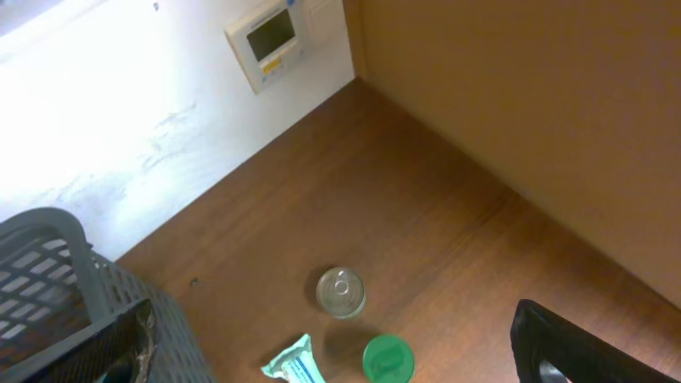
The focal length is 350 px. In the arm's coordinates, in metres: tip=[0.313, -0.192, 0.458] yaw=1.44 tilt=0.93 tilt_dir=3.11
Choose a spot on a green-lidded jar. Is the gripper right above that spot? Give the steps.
Green-lidded jar: at (388, 361)
Spot straight below the gripper: (381, 363)
Error right in the picture ≈ 0.010 m
Error up in the picture ≈ 0.002 m
Picture right, in the arm's axes = (cos(yaw), sin(yaw)) = (cos(1.44), sin(1.44)) = (0.130, 0.991)
Picture up, in the arm's axes = (-sin(yaw), cos(yaw)) = (-0.991, 0.130)
Move = error right × picture right + error up × picture up = 0.010 × (0.130, 0.991) + 0.002 × (-0.991, 0.130) = (-0.001, 0.010) m
Goal = tip + move = (0.313, -0.192) + (-0.001, 0.010) = (0.312, -0.182) m
Distance to move = √((-0.001)² + 0.010²) = 0.010 m
Lined up (within 0.02 m)? 0.010 < 0.02, so yes
